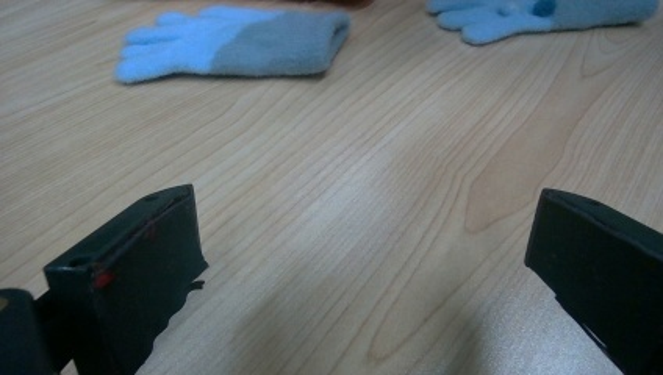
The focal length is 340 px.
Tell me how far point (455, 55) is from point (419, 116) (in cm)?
6.1

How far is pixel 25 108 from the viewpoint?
182 millimetres

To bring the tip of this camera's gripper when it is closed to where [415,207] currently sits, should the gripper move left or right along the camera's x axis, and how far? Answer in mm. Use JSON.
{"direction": "right", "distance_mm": 24}

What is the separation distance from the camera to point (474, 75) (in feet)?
0.615

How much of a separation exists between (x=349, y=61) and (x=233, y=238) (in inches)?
4.98

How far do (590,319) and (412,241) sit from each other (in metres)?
0.062

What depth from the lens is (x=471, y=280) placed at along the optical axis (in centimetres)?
11.6

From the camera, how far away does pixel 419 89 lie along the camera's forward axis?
0.181 m

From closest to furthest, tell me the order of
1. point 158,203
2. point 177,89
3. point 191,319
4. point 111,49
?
1. point 158,203
2. point 191,319
3. point 177,89
4. point 111,49

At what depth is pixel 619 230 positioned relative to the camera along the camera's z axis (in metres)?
0.063

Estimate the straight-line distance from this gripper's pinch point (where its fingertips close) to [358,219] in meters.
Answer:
0.020

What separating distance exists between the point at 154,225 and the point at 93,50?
8.29 inches

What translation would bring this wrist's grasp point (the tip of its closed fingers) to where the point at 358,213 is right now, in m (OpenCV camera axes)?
(0.001, 0.003, 0.021)

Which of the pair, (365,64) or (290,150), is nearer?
(290,150)

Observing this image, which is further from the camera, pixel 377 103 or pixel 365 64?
pixel 365 64

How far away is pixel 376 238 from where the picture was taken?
0.127m

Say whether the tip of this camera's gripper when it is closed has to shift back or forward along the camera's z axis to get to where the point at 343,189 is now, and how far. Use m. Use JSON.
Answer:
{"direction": "forward", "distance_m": 0.028}

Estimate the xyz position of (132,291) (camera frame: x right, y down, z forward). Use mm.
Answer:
(-38, 20, 64)

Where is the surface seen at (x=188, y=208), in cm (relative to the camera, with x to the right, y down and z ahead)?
(-3.5, 0.5, 8.2)

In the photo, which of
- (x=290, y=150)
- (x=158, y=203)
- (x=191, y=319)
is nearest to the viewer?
(x=158, y=203)

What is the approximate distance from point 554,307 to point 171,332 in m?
0.125

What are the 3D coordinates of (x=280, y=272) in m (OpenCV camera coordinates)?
(-0.018, 0.030, 0.120)

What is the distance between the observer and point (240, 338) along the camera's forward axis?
0.107 meters

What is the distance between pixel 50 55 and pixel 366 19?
0.675 ft

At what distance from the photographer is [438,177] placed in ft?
0.474

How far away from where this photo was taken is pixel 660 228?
0.127 m

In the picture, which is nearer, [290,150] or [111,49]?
[290,150]
